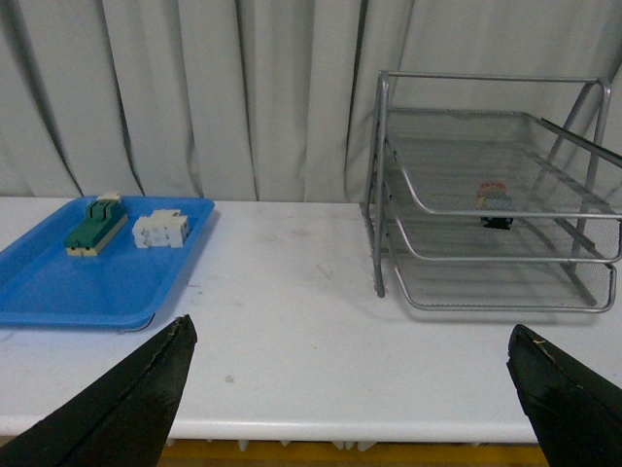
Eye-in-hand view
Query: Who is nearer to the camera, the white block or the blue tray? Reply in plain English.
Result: Of the white block and the blue tray, nearest the camera position is the blue tray.
